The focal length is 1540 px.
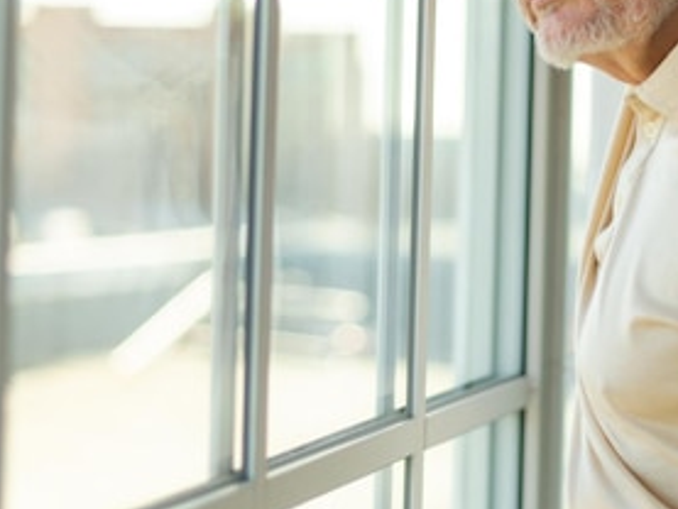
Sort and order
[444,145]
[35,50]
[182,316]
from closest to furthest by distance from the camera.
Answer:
[35,50] < [182,316] < [444,145]

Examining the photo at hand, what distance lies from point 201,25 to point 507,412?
933 mm

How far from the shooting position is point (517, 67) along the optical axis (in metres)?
2.01

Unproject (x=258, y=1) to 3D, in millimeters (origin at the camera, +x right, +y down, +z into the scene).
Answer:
(-68, -213, 1282)

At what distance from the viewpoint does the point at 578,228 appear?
209 cm

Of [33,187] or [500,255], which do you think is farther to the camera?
[500,255]

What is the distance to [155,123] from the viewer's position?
1164 mm

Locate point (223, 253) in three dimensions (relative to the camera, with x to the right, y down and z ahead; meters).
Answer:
(-0.09, 0.00, 1.27)

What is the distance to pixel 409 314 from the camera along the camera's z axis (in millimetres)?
1671

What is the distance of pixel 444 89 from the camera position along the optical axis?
1814mm

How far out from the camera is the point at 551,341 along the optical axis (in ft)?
6.88

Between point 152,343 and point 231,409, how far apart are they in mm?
136

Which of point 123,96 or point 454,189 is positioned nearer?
point 123,96

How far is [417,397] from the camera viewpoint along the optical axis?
1.68 meters

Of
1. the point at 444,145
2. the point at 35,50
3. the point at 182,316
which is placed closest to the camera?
the point at 35,50

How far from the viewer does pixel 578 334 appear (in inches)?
56.2

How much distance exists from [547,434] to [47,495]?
1.18 meters

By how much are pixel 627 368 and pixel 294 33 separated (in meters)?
0.43

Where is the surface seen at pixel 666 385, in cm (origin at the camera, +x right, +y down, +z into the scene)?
(27, 11, 125)

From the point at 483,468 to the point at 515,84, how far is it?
0.51 meters

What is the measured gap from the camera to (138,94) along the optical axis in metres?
1.14

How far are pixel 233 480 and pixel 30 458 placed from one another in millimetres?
298

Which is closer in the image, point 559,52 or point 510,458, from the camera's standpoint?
point 559,52
